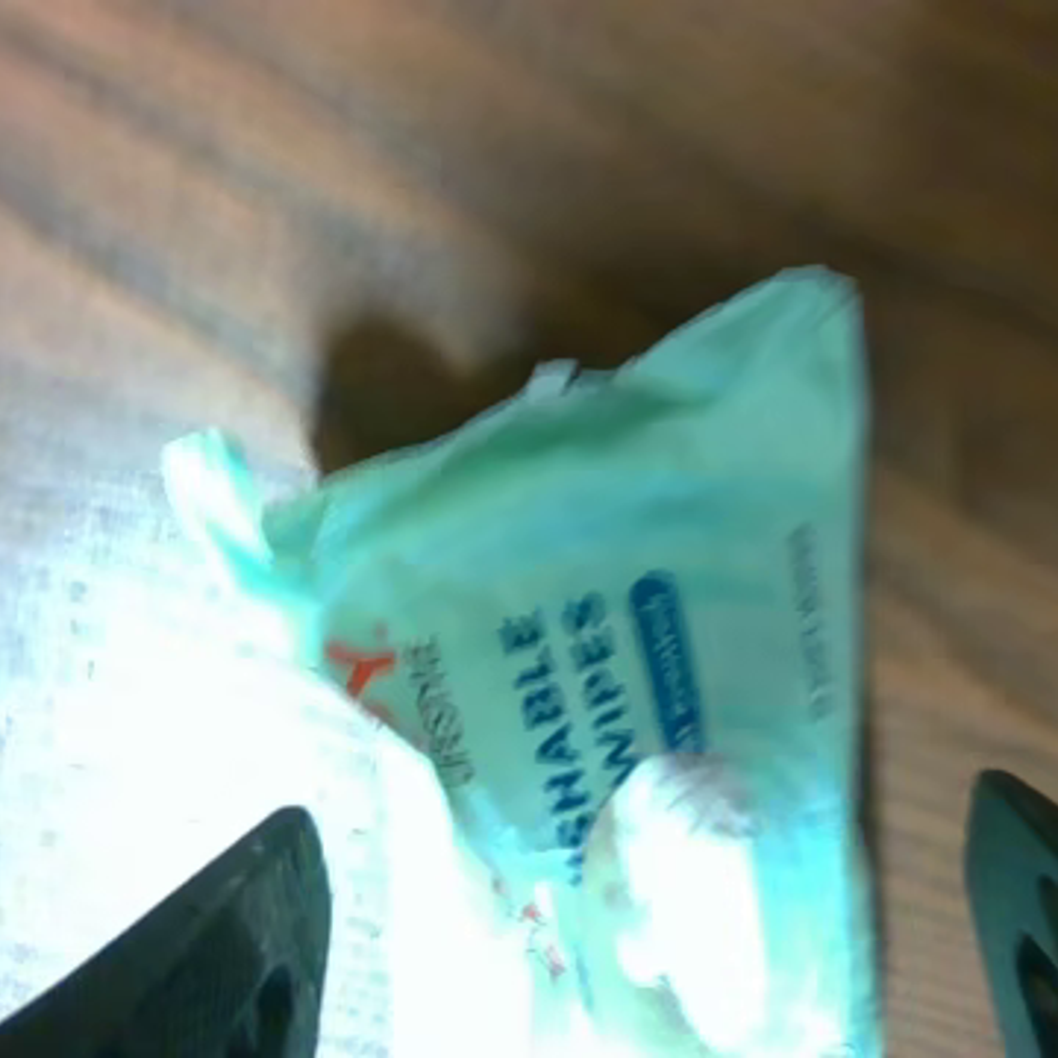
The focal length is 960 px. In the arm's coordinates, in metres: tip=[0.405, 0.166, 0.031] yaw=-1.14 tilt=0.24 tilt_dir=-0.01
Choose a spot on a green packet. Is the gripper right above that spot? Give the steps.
Green packet: pixel (559, 583)
Going straight down, the gripper lands at: (608, 816)
Error right in the picture ~ -0.005 m
Error up in the picture ~ 0.025 m
Picture right, in the arm's axes = (cos(yaw), sin(yaw)) = (cos(-1.14), sin(-1.14)) = (0.418, -0.909)
Picture up, in the arm's axes = (-sin(yaw), cos(yaw)) = (0.909, 0.418)
Move = error right * picture right + error up * picture up = -0.005 * (0.418, -0.909) + 0.025 * (0.909, 0.418) = (0.021, 0.015) m
New position = tip + move = (0.405, 0.166) + (0.021, 0.015) = (0.426, 0.181) m
Distance to move = sqrt(0.021**2 + 0.015**2) = 0.026 m
Lined up (within 0.02 m)? 0.026 >= 0.02, so no
